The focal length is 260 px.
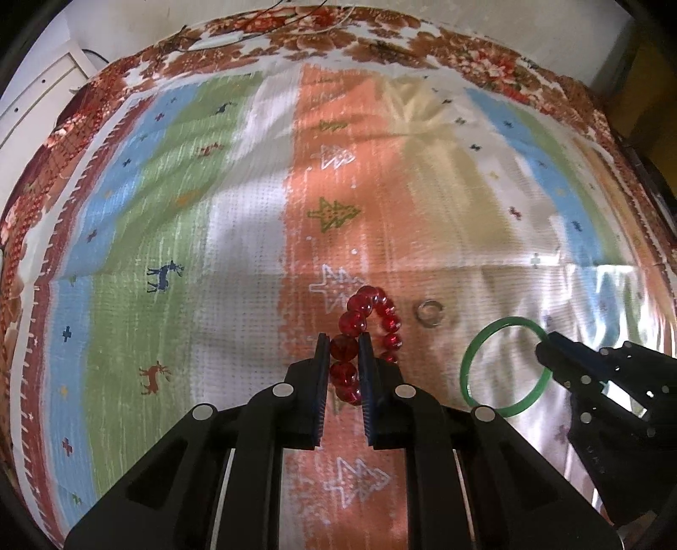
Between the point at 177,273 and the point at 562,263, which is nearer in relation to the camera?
the point at 177,273

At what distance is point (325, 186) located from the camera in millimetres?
222

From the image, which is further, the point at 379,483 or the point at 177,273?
the point at 177,273

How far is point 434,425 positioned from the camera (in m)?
0.057

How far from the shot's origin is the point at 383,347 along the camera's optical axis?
6.25 inches

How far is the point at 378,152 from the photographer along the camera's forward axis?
0.249 metres

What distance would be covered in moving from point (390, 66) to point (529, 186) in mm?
343

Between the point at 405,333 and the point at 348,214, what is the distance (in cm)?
10.6

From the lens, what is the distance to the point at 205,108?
275 millimetres

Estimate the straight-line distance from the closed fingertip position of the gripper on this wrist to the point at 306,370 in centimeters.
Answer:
4.6

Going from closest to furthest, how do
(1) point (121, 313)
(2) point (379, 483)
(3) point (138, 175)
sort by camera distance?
1. (2) point (379, 483)
2. (1) point (121, 313)
3. (3) point (138, 175)

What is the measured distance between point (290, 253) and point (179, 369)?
119 millimetres

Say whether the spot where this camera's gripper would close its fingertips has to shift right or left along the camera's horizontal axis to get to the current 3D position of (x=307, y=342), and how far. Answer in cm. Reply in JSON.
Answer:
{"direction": "left", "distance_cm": 2.3}

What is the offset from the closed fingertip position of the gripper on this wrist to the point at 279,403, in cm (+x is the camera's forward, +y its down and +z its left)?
(-6.4, 0.1, 1.8)

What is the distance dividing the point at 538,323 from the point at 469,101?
39.1cm

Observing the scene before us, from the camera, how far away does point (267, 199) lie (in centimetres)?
20.9

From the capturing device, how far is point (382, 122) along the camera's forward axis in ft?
0.911

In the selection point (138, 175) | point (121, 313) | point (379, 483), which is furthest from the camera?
point (138, 175)

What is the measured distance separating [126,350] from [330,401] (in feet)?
0.533

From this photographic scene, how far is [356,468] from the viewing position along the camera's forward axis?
5.25 inches

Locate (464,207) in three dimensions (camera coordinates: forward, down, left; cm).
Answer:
(22.5, -6.9, -11.7)

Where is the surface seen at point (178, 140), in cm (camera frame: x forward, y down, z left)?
(24.4, -17.5, 20.7)

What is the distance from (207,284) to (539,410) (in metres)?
0.287

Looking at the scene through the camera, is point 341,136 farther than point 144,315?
Yes

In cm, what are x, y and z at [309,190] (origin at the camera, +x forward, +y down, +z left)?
(21.9, -7.8, 2.9)

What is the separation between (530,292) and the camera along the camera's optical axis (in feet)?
0.631

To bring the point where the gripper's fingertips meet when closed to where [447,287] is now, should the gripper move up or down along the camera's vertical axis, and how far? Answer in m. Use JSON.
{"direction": "up", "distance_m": 0.028}
